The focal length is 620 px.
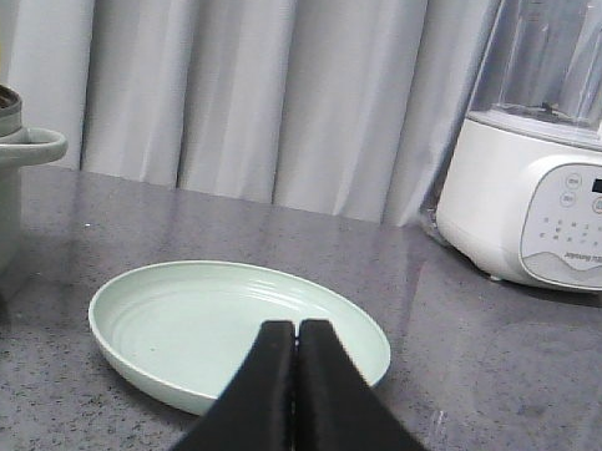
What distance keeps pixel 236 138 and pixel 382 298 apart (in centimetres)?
33.3

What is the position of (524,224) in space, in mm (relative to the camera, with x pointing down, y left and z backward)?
(-1, -231, -640)

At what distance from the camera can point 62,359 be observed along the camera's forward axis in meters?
0.380

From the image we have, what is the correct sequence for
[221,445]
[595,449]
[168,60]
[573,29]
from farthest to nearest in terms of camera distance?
[168,60] > [573,29] > [595,449] > [221,445]

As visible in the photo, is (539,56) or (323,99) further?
(323,99)

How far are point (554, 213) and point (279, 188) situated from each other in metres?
0.353

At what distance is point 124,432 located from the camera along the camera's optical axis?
32.6 cm

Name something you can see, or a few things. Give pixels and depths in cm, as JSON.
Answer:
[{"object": "green plate", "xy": [187, 319], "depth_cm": 44.1}, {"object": "white blender-like appliance", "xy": [572, 131], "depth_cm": 66.8}]

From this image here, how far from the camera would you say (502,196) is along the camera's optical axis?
656mm

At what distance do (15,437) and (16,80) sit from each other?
571 millimetres

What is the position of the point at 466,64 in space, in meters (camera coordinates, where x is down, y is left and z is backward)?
(-0.206, -0.211, -0.782)

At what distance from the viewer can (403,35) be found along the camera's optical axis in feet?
2.512

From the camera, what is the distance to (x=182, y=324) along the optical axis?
1.425 feet

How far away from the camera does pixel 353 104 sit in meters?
0.806

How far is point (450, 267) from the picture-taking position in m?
0.719

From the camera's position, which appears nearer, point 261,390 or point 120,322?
point 261,390

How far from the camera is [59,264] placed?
0.508 meters

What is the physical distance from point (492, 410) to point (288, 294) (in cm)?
17.1
